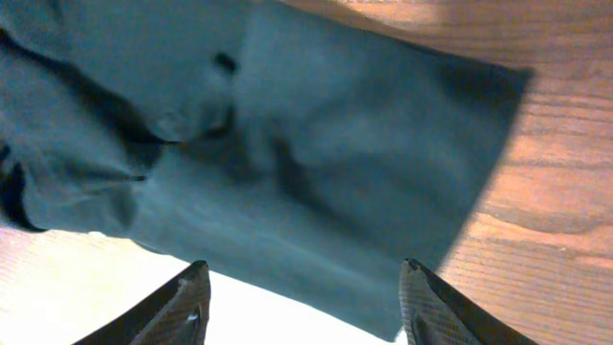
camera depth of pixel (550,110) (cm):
16.5
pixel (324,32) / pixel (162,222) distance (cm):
17.8
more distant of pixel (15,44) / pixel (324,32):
pixel (15,44)
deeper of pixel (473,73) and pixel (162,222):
pixel (162,222)
